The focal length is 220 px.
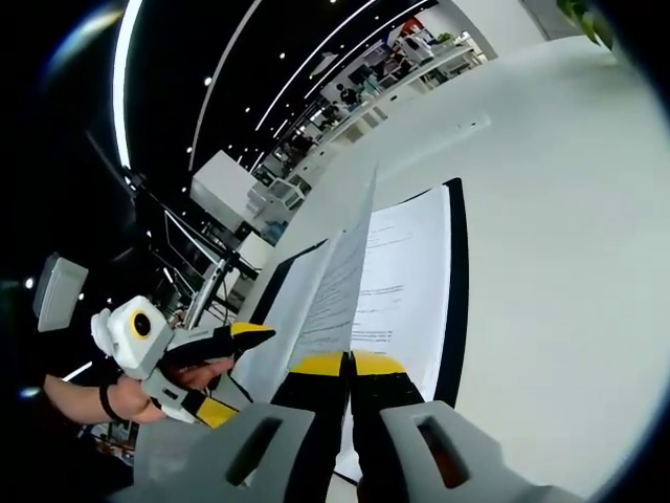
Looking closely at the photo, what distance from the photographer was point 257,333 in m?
0.207

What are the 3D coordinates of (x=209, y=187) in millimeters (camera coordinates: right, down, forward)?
(-2768, -1425, 3811)

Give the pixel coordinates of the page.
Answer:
(340,274)

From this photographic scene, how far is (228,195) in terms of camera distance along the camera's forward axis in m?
3.997

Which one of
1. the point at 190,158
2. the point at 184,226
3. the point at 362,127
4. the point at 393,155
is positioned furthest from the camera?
the point at 190,158

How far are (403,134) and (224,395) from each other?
0.752 meters

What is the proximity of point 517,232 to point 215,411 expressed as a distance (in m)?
0.272

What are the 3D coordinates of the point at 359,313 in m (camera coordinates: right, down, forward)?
(0.015, 0.056, 0.209)

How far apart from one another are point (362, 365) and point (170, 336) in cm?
22.2

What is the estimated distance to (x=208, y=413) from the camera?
0.368 ft

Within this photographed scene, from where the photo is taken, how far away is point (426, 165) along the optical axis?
314 millimetres

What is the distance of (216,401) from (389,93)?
95.42 inches

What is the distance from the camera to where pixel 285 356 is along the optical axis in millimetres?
262

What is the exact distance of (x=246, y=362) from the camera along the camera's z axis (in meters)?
0.352

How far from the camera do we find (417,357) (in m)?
0.135

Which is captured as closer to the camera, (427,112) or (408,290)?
(408,290)

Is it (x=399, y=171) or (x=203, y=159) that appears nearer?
(x=399, y=171)

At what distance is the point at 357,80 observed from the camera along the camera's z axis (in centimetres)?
416.2
